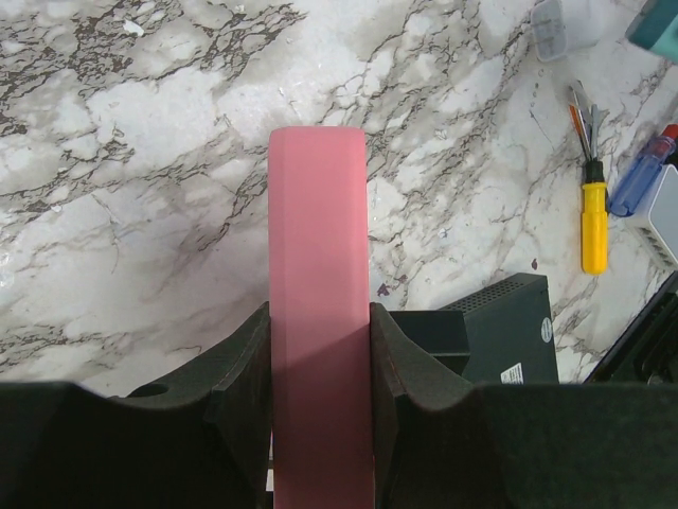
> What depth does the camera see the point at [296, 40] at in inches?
9.2 in
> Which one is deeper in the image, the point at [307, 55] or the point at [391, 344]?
the point at [307, 55]
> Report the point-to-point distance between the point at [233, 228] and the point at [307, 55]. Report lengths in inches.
4.2 in
